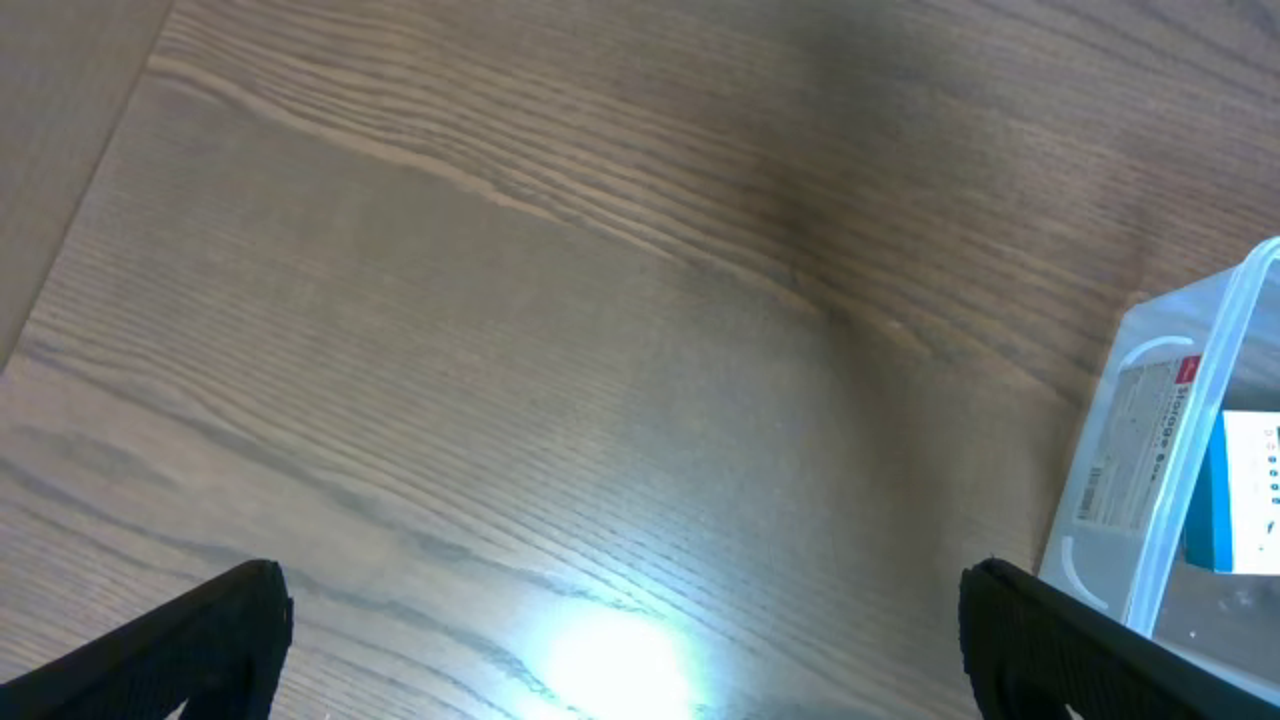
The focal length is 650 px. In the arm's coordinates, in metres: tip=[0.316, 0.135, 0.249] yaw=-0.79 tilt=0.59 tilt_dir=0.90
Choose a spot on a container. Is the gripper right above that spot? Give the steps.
Container: pixel (1193, 363)
Spot straight below the gripper: (677, 486)
Gap right in the image ≈ 0.228 m
Gap up in the image ≈ 0.060 m
Image right, in the arm's axes = (cos(yaw), sin(yaw)) = (cos(-0.79), sin(-0.79)) = (0.704, -0.710)
Image up, in the arm's axes = (-sin(yaw), cos(yaw)) = (0.710, 0.704)
Move = gap right × image right + gap up × image up = 0.228 × (0.704, -0.710) + 0.060 × (0.710, 0.704) = (0.203, -0.120) m
New position = tip + move = (0.316, 0.135) + (0.203, -0.120) = (0.519, 0.015) m
Length of the move = √(0.203² + (-0.120)²) = 0.236 m
Lined up (within 0.02 m)? 0.236 ≥ 0.02, so no
